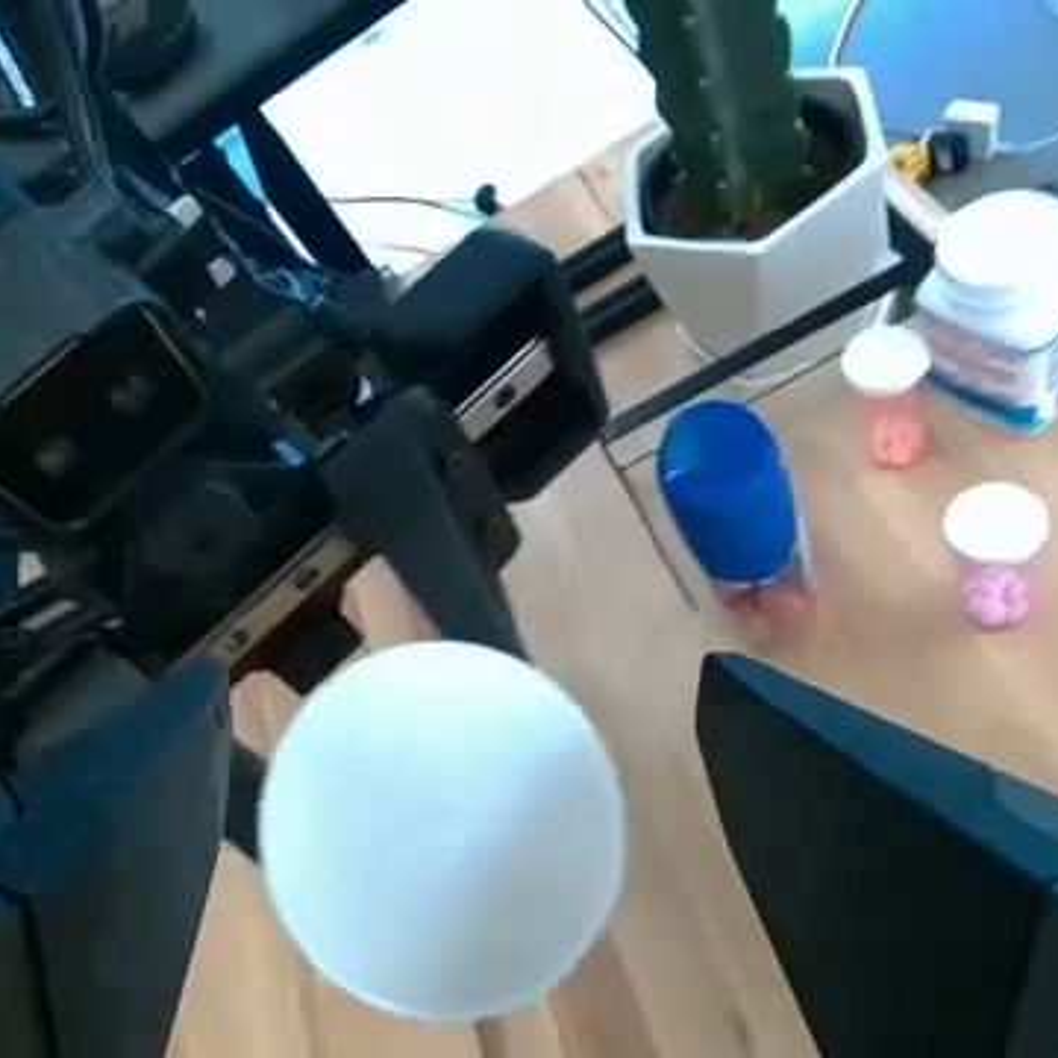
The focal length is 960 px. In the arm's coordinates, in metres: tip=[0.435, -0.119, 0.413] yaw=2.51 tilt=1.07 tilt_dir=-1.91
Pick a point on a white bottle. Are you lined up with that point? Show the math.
White bottle: pixel (1006, 318)
Going straight down, the gripper lands at: (509, 722)
Error right in the image ~ 0.119 m
Error up in the image ~ 0.195 m
Image right, in the arm's axes = (cos(yaw), sin(yaw)) = (cos(2.51), sin(2.51)) = (-0.807, 0.590)
Image up, in the arm's axes = (-sin(yaw), cos(yaw)) = (-0.590, -0.807)
Move = error right * image right + error up * image up = 0.119 * (-0.807, 0.590) + 0.195 * (-0.590, -0.807) = (-0.211, -0.087) m
Target = tip + move = (0.435, -0.119) + (-0.211, -0.087) = (0.224, -0.206) m
Length of the move = sqrt((-0.211)**2 + (-0.087)**2) = 0.228 m
Lined up (within 0.02 m)? 0.228 >= 0.02, so no
